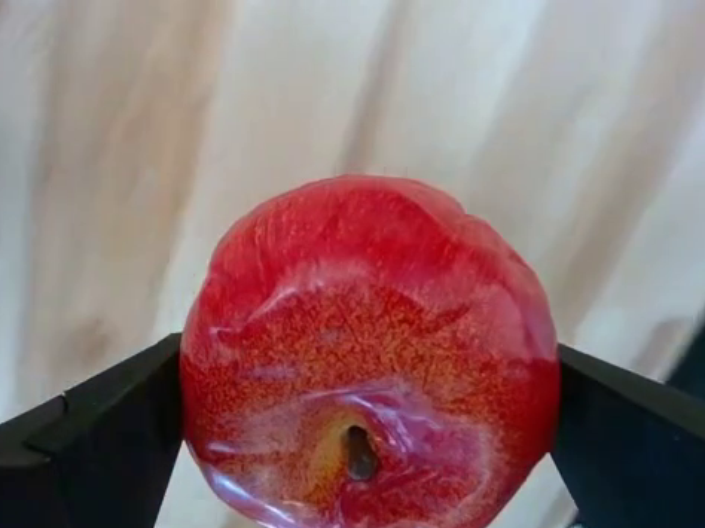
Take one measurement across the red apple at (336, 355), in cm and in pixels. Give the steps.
Physical size ≈ 6.7 cm
Endpoints: (180, 355), (557, 355)
Size in pixels = 557 - 180 = 377 px
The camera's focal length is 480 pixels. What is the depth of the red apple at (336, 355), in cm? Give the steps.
Depth = focal length * physical size / size in pixels = 480 * 6.7 / 377 = 8.5 cm
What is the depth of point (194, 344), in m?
0.09
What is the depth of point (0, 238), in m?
0.14
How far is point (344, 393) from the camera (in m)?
0.08
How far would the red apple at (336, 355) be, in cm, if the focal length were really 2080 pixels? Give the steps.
Depth = focal length * physical size / size in pixels = 2080 * 6.7 / 377 = 37.0 cm
